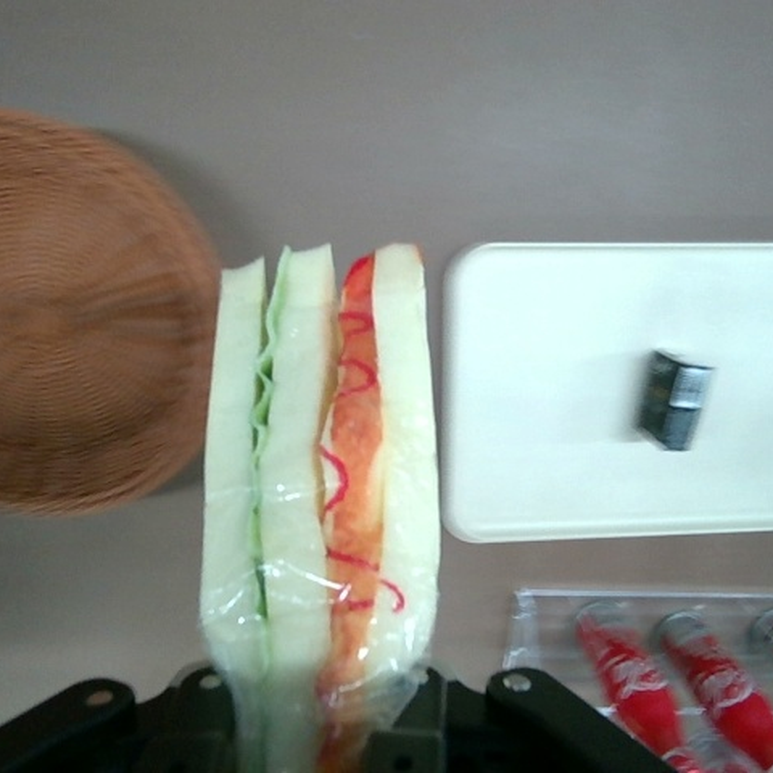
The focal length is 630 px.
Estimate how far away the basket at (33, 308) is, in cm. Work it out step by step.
Physical size ≈ 29.4 cm
Edge pixels: (53, 121), (53, 512)
Apparent size = 512 − 121 = 391 px
Depth = focal length × physical size ÷ apparent size = 630 × 29.4 ÷ 391 = 47.4 cm
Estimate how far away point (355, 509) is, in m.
0.125
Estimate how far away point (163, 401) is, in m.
0.507
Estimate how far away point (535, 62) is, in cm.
46.7
